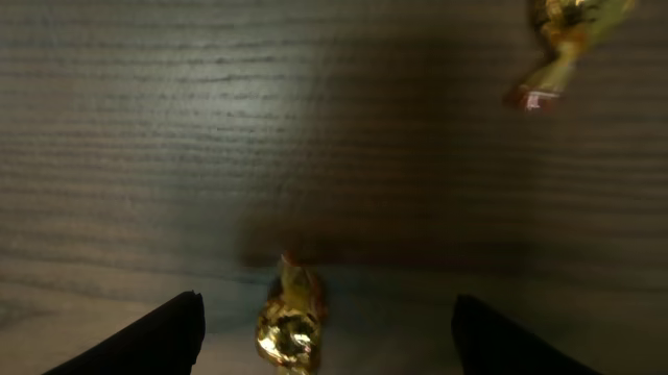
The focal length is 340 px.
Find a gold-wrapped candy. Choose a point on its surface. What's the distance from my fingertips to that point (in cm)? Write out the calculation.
Where the fingertips would meet: pixel (333, 295), depth ≈ 9.9 cm
Gold-wrapped candy: pixel (288, 333), depth ≈ 11.1 cm
Forward = object depth - fingertip depth = 11.1 - 9.9 = 1.2 cm
Right of the fingertips ≈ -1.5 cm
Down from the fingertips ≈ 1.6 cm
Straight-line distance = sqrt(forward^2 + right^2 + down^2) = sqrt(1.2^2 + (-1.5)^2 + 1.6^2) = 2.5 cm
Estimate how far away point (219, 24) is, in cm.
10.2
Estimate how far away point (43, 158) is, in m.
0.11
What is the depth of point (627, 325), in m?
0.12
